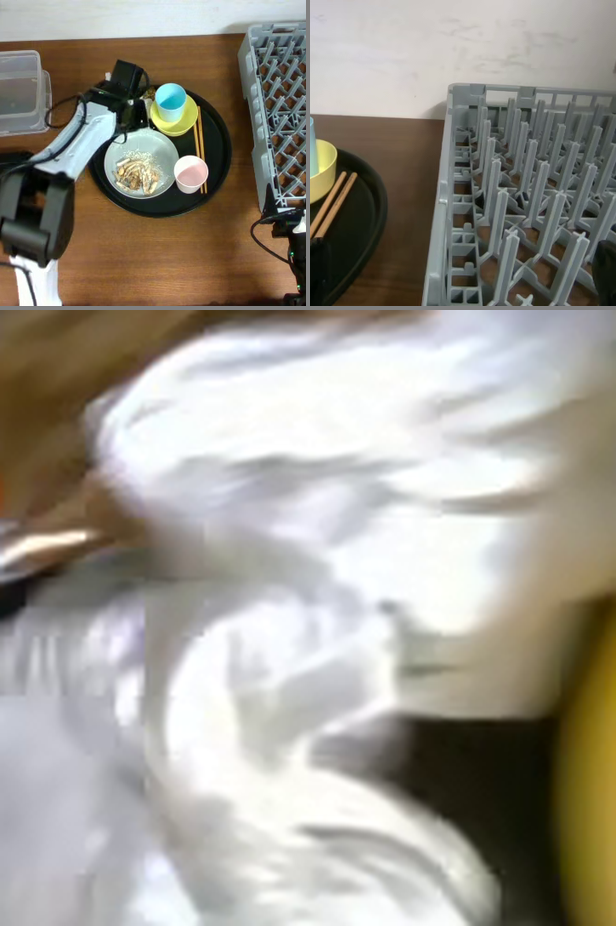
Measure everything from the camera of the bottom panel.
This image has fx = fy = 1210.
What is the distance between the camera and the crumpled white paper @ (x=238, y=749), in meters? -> Depth: 0.125 meters.
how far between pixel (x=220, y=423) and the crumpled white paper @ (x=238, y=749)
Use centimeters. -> I'd say 3.3 centimeters.
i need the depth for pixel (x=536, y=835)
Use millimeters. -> About 163 millimeters.
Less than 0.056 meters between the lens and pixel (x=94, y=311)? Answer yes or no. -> No
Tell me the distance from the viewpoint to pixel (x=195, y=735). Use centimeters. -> About 12.3 centimeters.
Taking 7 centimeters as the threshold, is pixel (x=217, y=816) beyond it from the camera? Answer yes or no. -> Yes
